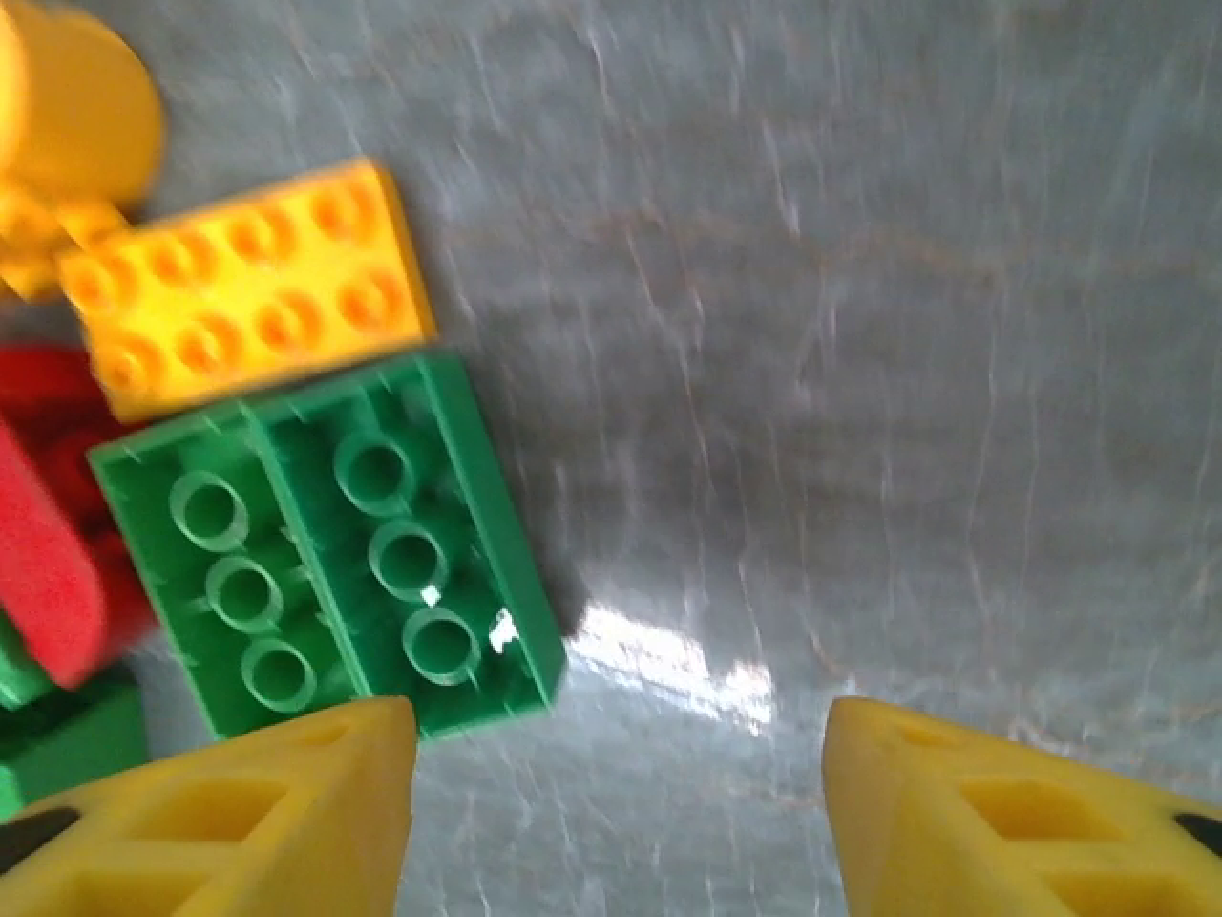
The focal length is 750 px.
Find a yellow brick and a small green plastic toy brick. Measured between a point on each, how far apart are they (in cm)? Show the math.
Yellow brick: pixel (287, 281), depth ≈ 13.4 cm
Small green plastic toy brick: pixel (65, 740), depth ≈ 14.1 cm
Difference across the image ≈ 9.7 cm
Depth difference = 14.1 − 13.4 = 0.7 cm
Distance = √(difference across the image² + depth difference²) = √(9.7² + 0.7²) = 9.7 cm
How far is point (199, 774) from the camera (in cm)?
7.0
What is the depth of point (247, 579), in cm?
13.5
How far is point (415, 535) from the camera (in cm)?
13.1
